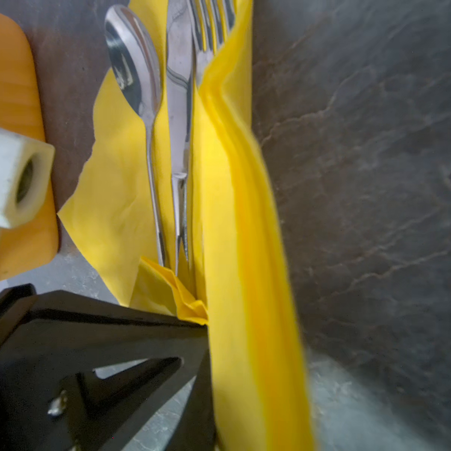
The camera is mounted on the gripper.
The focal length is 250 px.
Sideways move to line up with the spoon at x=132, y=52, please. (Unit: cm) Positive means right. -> -3.9
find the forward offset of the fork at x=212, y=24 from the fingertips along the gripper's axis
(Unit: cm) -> 6.1
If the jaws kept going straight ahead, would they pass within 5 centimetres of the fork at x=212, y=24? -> No.
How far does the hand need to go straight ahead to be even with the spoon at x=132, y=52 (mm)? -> 74
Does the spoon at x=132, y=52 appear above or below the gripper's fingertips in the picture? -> Above.
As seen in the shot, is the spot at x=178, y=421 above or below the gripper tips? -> Below.
